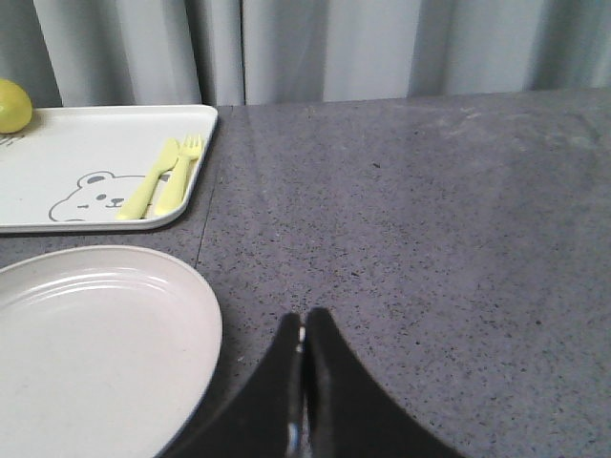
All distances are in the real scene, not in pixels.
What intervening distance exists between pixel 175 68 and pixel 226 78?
0.068 meters

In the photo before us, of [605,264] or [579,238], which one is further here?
[579,238]

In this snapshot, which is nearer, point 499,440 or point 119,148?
point 499,440

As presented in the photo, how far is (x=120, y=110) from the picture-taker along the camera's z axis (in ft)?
2.029

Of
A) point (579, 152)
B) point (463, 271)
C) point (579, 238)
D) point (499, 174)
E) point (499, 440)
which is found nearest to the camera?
point (499, 440)

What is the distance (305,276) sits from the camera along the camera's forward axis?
0.362m

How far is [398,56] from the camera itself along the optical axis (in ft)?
2.125

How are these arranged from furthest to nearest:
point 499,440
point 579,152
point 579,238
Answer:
1. point 579,152
2. point 579,238
3. point 499,440

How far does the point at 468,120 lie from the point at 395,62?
0.135 metres

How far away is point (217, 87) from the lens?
0.654 meters

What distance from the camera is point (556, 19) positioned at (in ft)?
2.122

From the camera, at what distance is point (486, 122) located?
591mm

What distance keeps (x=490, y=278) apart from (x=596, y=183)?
7.84 inches

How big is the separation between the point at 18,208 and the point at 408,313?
366 millimetres

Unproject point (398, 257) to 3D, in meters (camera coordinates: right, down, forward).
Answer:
(0.077, 0.032, 0.379)

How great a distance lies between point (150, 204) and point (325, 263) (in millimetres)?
177

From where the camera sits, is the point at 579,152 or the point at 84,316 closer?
the point at 84,316

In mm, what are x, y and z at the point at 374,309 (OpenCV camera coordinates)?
(51, 65, 331)

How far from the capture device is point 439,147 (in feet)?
1.767

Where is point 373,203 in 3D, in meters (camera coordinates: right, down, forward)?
(0.067, -0.013, 0.445)

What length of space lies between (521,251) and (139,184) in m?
0.357

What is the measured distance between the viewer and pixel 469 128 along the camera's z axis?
578 mm

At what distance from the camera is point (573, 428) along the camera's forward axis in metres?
0.257
